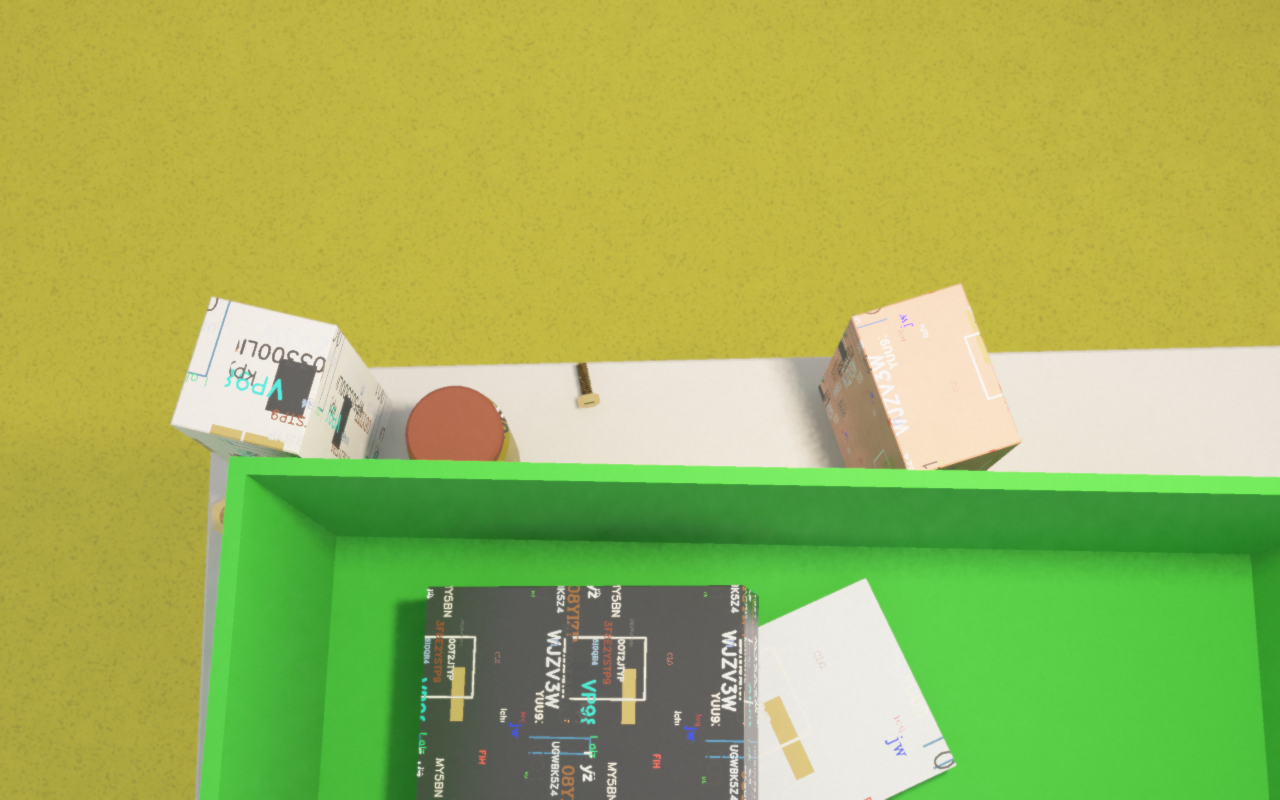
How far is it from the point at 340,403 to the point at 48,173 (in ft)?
4.545

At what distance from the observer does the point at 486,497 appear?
775 millimetres

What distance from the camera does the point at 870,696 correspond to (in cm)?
88.6

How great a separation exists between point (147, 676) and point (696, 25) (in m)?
1.145

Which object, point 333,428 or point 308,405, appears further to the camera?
point 333,428

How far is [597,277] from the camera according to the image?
1.971 meters

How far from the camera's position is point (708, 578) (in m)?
0.926

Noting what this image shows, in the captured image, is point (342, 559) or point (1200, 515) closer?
point (1200, 515)

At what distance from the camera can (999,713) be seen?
0.905 m

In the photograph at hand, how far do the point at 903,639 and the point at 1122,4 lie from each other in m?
1.442

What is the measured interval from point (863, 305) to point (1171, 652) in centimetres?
108.5

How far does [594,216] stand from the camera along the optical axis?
1.991 meters

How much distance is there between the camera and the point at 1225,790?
89.4cm

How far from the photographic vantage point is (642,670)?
0.832m

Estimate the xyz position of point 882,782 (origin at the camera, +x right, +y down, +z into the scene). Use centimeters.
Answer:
(14.5, 22.9, 87.4)

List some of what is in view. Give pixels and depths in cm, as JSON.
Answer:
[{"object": "bolt", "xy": [586, 388], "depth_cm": 94.9}]

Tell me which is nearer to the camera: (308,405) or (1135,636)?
(308,405)

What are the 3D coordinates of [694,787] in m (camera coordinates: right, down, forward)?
(0.030, 0.215, 0.810)
